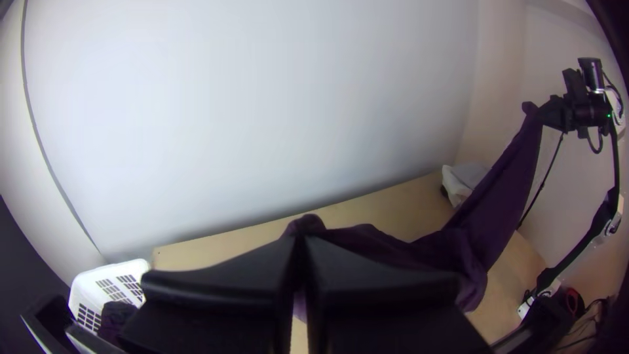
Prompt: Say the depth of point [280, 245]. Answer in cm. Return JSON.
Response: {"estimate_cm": 8}

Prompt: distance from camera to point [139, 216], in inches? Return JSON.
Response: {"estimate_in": 25}

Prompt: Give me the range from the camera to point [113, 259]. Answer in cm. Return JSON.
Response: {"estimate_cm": 68}

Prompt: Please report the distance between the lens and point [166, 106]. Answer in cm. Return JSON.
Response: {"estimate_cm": 51}

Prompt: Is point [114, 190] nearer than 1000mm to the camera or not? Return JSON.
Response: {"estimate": true}

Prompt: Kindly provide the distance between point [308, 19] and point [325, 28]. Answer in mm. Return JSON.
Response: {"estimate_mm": 58}

